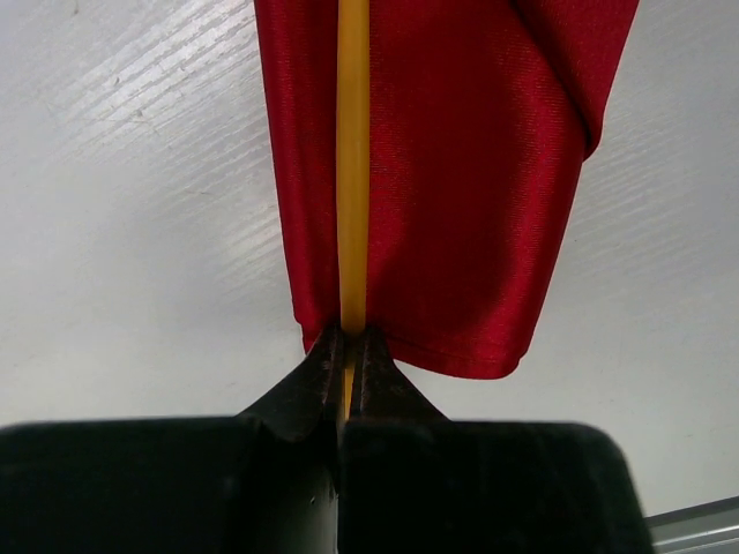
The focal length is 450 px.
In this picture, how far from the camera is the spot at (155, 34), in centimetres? 11.3
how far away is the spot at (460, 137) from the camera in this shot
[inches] 4.7
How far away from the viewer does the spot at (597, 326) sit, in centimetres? 17.3
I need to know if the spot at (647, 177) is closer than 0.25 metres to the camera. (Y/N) Y
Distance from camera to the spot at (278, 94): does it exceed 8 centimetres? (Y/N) Y
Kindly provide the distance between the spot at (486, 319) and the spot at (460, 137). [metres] 0.057
